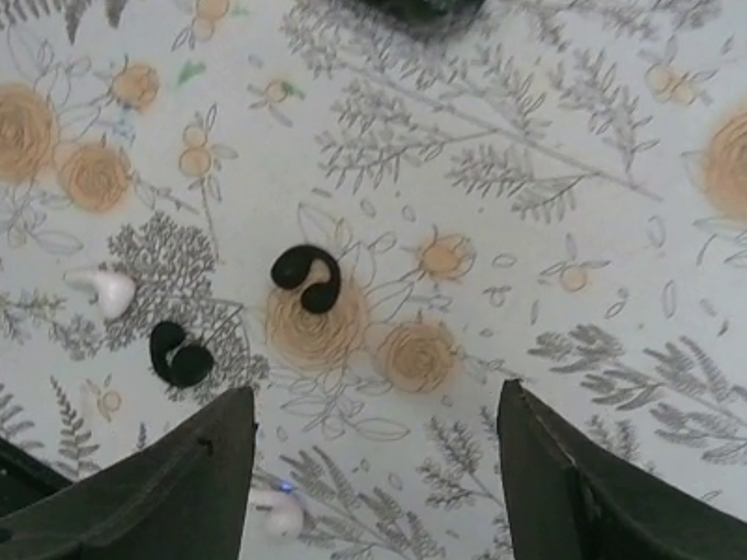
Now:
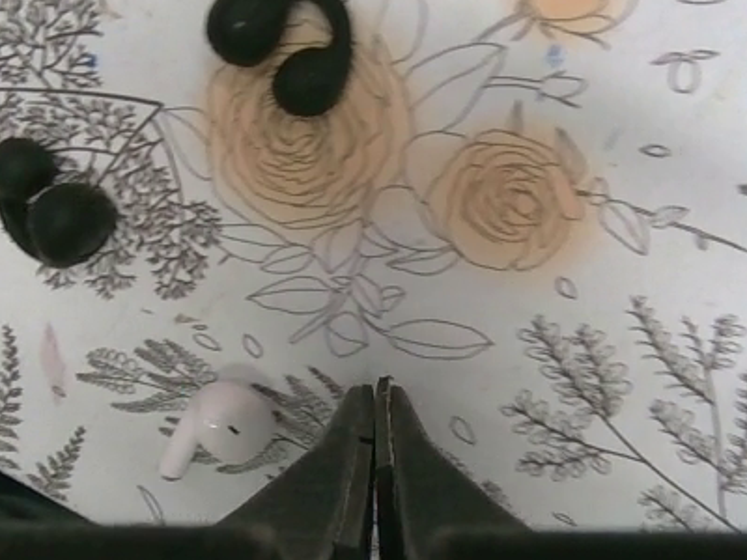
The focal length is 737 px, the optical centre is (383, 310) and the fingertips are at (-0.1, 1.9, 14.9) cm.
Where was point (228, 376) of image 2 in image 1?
[268, 451]
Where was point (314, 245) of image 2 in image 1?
[318, 379]
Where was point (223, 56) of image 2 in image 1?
[277, 284]
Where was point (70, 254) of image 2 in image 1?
[188, 381]
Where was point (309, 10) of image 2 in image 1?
[320, 264]
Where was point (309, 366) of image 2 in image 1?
[312, 445]
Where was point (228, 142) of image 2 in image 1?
[276, 325]
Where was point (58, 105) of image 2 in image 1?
[188, 304]
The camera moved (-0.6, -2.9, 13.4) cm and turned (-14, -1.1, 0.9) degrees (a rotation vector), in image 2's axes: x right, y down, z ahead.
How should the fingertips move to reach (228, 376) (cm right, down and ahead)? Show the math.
Same point in image 1: (268, 451)
Lens distortion: small
With the camera's turn undone = (268, 451) rotated by (14, 1.1, -0.9) degrees = (285, 271)
Parallax in y = 271 − 376 = -105 px
Pixels from centre = 271 − 310 = -39 px
Depth = (focal length × move down − pixels from centre × move ahead) / parallax = (737 × (-2.9) − (-39) × 13.4) / (-105) = (-2137.3 − (-522.6)) / (-105) = -1614.7 / (-105) = 15.4 cm
Right of the camera = (x − centre x) × depth / focal length = (228 − 383) × 15.4 / 737 = -3.2 cm
Down from the camera = (y − centre y) × depth / focal length = (376 − 310) × 15.4 / 737 = 1.4 cm
Offset = (right, down, depth) − fingertips = (-3.2, 1.4, 15.4) − (-0.1, 1.9, 14.9) = (-3.1, -0.5, 0.5) cm
Between the fingers? maybe
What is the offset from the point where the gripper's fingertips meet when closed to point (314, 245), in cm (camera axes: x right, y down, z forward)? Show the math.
Same point in image 1: (318, 379)
Lens distortion: small
With the camera's turn undone = (318, 379) rotated by (14, 1.1, -0.9) degrees = (332, 199)
Parallax in y = 199 − 245 = -46 px
Pixels from centre = 199 − 310 = -111 px
Depth = (focal length × move down − pixels from centre × move ahead) / parallax = (737 × (-2.9) − (-111) × 13.4) / (-46) = (-2137.3 − (-1487.4)) / (-46) = -649.9 / (-46) = 14.1 cm
Right of the camera = (x − centre x) × depth / focal length = (314 − 383) × 14.1 / 737 = -1.3 cm
Down from the camera = (y − centre y) × depth / focal length = (245 − 310) × 14.1 / 737 = -1.2 cm
Offset = (right, down, depth) − fingertips = (-1.3, -1.2, 14.1) − (-0.1, 1.9, 14.9) = (-1.2, -3.1, -0.8) cm
Between the fingers? no
